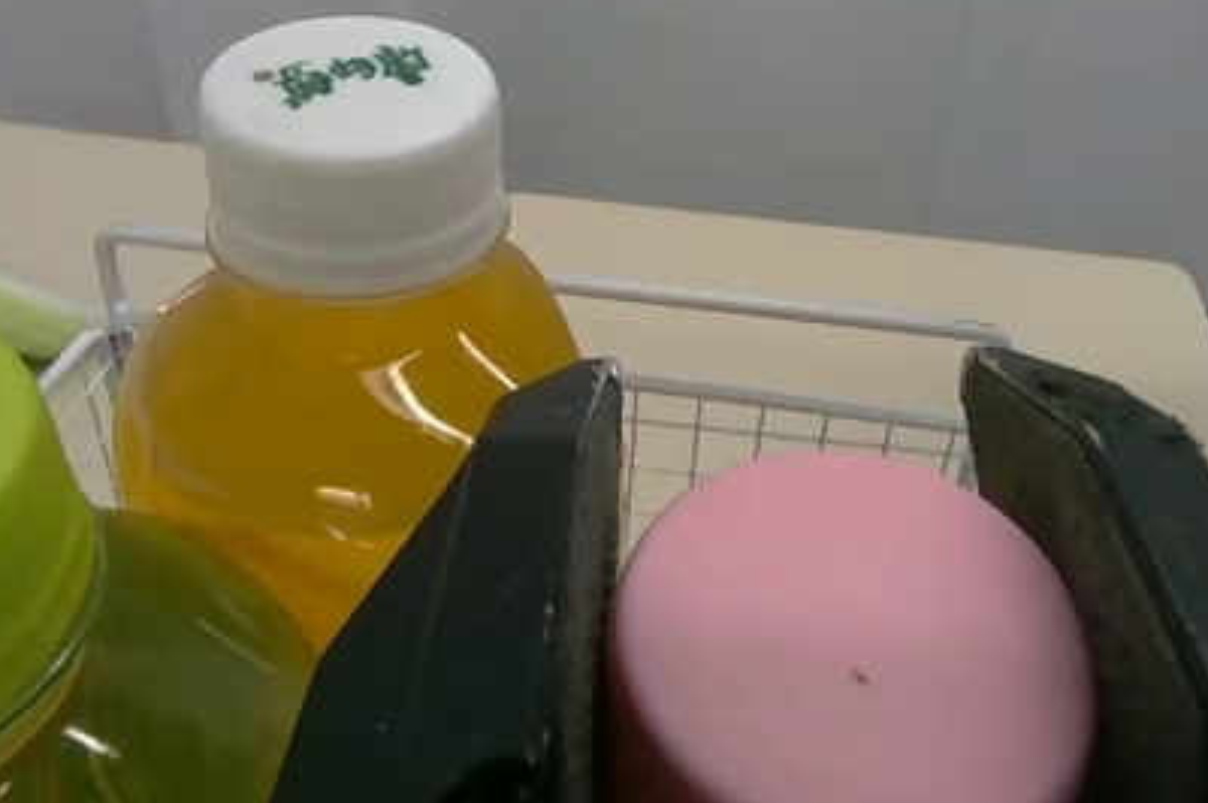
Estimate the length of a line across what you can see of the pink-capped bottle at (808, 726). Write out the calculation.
True size ≈ 2.8 cm
Edges: (611, 726), (1091, 726)
Size in pixels = 1091 − 611 = 480 px
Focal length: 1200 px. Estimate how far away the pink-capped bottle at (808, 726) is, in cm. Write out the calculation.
Depth = focal length × true size ÷ size in pixels = 1200 × 2.8 ÷ 480 = 7.0 cm
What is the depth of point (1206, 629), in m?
0.061
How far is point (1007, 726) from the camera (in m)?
0.069
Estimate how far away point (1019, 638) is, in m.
0.073
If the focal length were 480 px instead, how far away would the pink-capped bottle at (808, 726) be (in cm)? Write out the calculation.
Depth = focal length × true size ÷ size in pixels = 480 × 2.8 ÷ 480 = 2.8 cm
